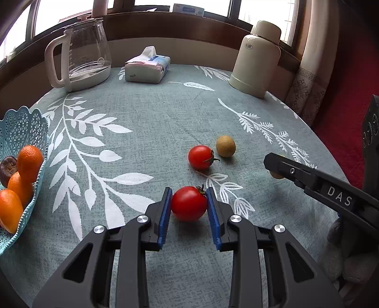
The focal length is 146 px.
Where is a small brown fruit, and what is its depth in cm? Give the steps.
Pixel: (225, 149)
Edges: (226, 135), (226, 158)
Size in pixels = 158 - 135 = 23 px
Actual size ≈ 2.9 cm
Depth = focal length × actual size / size in pixels = 146 × 2.9 / 23 = 18.4 cm
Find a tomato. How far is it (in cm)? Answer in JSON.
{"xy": [189, 203], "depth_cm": 10.4}
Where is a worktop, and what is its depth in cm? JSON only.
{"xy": [147, 132], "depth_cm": 19.2}
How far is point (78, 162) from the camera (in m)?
0.14
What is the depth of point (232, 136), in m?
0.22
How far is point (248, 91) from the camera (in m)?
0.37
